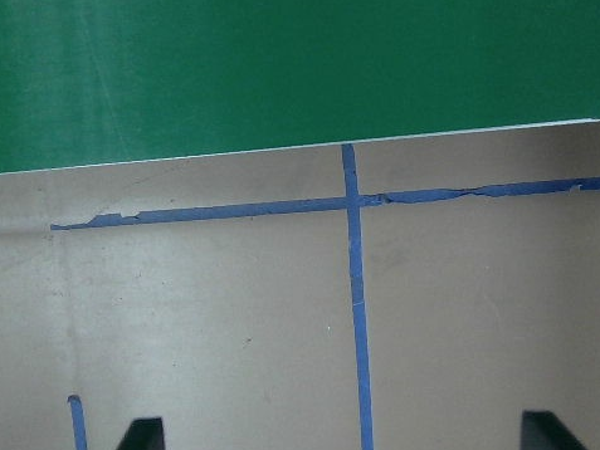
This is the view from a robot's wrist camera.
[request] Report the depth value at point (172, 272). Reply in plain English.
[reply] In camera coordinates, point (172, 272) has a depth of 48.6 cm.
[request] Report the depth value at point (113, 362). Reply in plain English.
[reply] In camera coordinates, point (113, 362) has a depth of 49.7 cm.
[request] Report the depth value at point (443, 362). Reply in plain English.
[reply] In camera coordinates, point (443, 362) has a depth of 49.0 cm.
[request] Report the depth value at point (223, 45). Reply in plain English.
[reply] In camera coordinates, point (223, 45) has a depth of 39.4 cm.
